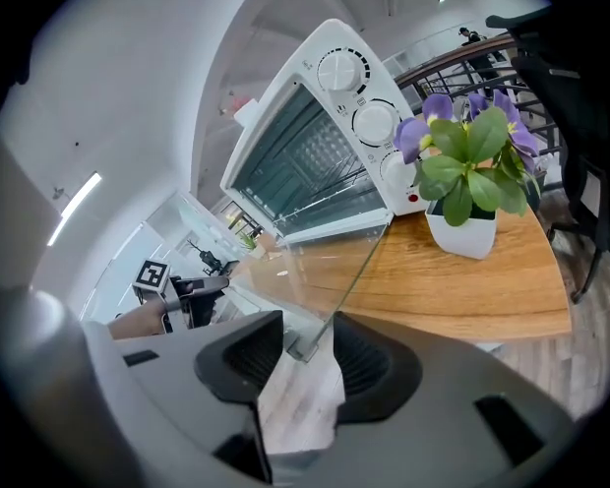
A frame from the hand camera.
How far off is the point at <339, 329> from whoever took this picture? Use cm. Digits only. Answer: 8.4
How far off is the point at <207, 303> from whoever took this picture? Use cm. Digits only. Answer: 27.7
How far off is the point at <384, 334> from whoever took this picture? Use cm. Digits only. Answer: 6.3
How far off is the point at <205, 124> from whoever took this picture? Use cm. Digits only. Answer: 135.0
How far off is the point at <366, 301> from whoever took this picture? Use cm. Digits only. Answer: 17.8
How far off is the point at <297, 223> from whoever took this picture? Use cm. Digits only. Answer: 38.2
